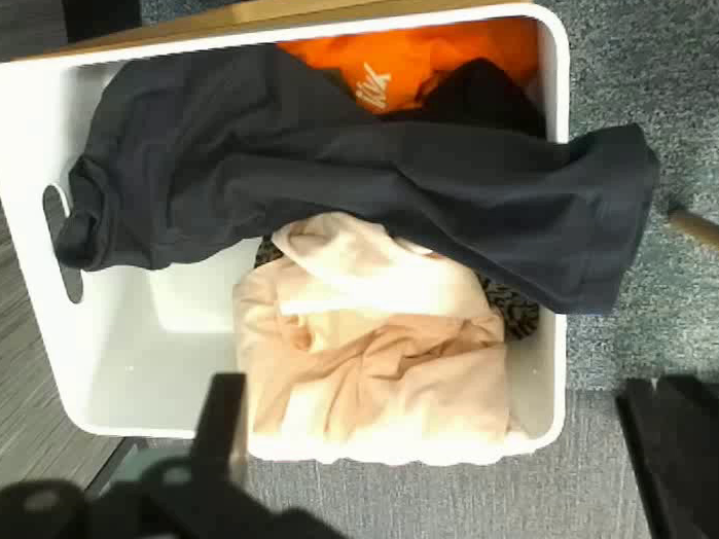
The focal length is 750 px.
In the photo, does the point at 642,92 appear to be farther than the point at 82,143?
Yes

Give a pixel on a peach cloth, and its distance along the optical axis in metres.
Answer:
[368, 364], 0.579 metres

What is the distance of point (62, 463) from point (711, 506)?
1.137m

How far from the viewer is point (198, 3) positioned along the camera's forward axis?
130.3 cm

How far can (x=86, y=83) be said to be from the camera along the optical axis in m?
0.615

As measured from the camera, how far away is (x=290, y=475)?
1.680m

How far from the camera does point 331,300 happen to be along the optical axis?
0.557 m

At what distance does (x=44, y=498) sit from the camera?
0.102 m

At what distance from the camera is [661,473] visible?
159 mm

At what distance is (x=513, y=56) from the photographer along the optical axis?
1.760ft

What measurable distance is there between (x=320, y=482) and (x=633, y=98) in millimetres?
1010

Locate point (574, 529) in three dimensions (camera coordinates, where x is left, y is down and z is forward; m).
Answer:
(-0.450, 0.548, 1.605)

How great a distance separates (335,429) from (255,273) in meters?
0.146

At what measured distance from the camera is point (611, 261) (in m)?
0.464

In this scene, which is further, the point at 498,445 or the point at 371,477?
the point at 371,477

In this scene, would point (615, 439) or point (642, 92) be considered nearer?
point (642, 92)

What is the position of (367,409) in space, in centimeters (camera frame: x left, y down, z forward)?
(-0.6, 10.4, 55.7)

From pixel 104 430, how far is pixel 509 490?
1.163 meters

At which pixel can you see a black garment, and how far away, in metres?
[316,164], 0.541 metres
